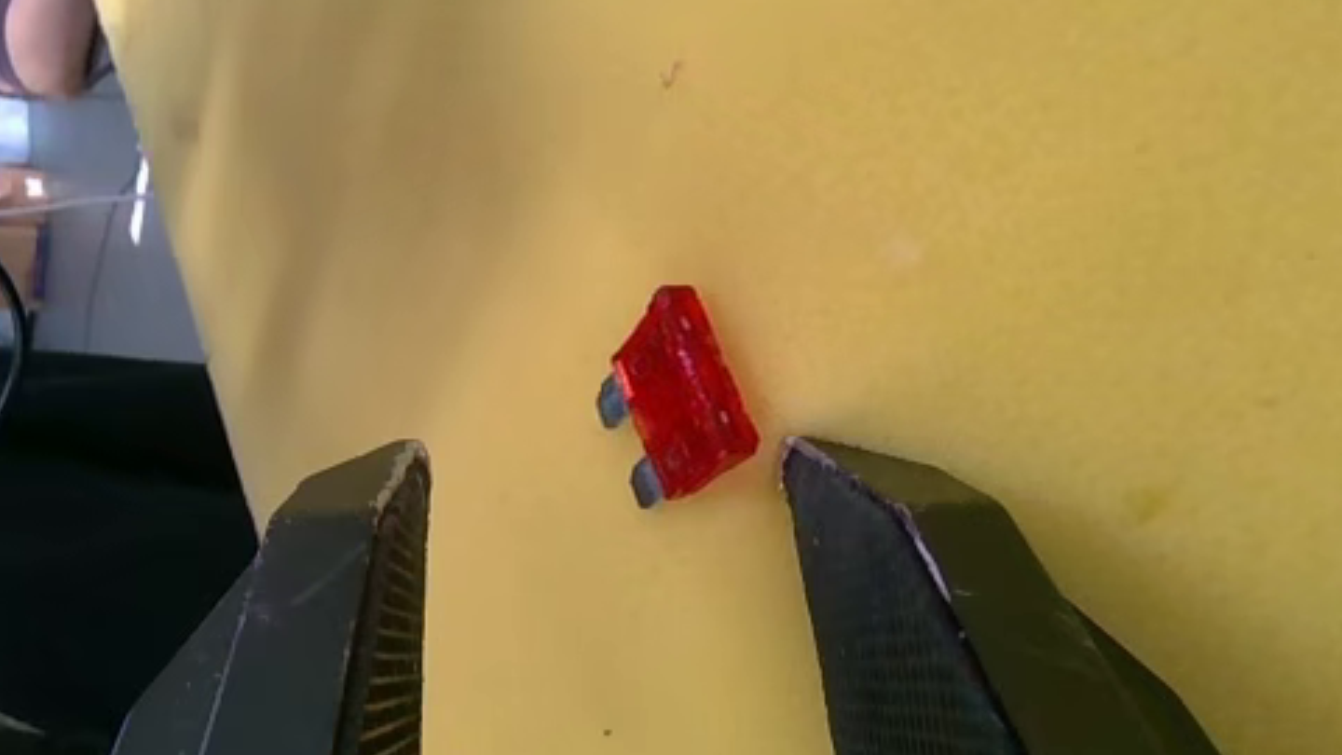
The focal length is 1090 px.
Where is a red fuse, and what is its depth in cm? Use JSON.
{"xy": [683, 392], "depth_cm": 11.3}
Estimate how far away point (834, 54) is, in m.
0.101
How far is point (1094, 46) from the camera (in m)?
0.082
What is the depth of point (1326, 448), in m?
0.069
